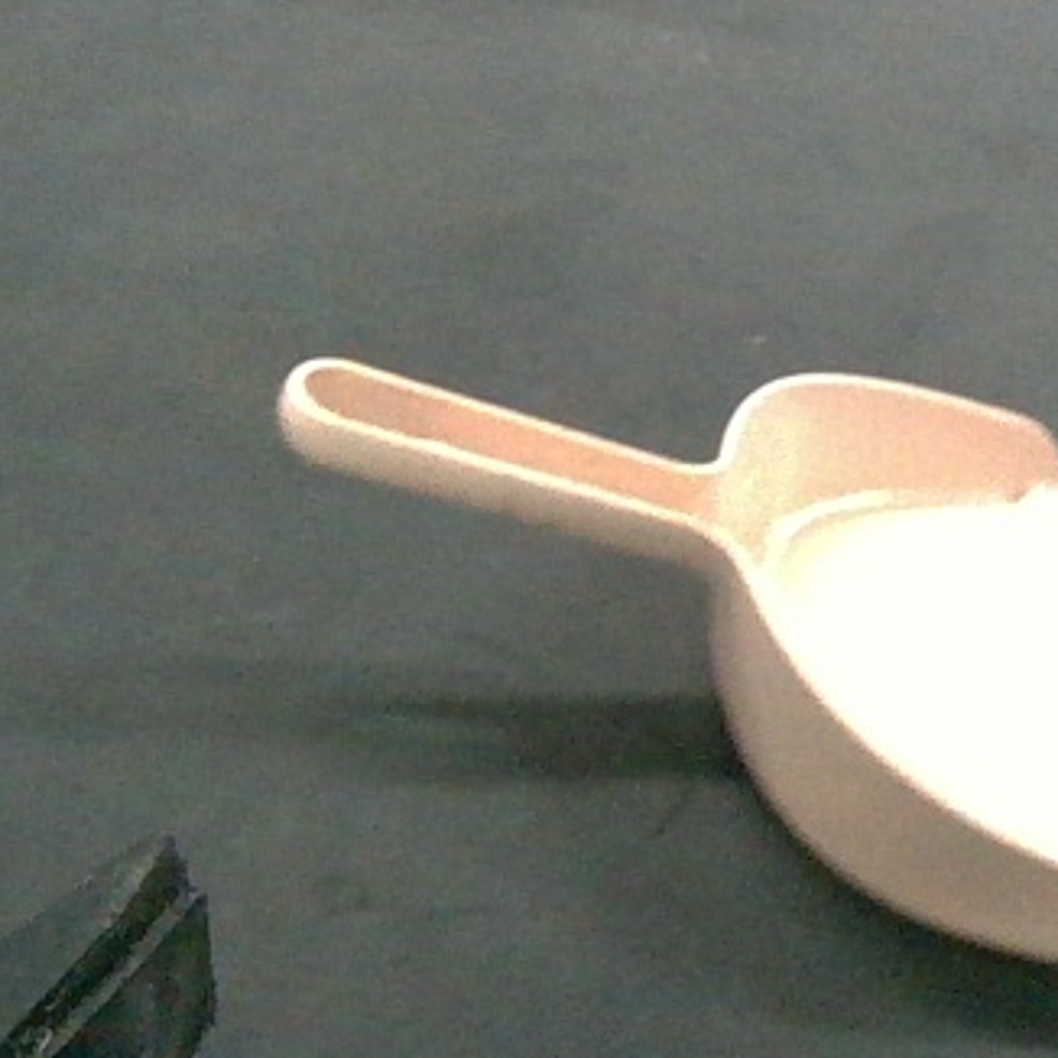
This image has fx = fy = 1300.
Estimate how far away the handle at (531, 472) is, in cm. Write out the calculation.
Actual span ≈ 11.6 cm
Opposite edges: (280, 396), (708, 526)
Span in pixels = sqrt((708 - 280)^2 + (526 - 396)^2) = 447 px
Distance = focal length * actual span / span in pixels = 1300 * 11.6 / 447 = 33.7 cm
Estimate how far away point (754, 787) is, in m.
0.379
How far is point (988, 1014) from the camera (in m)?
0.329
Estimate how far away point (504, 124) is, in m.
0.769
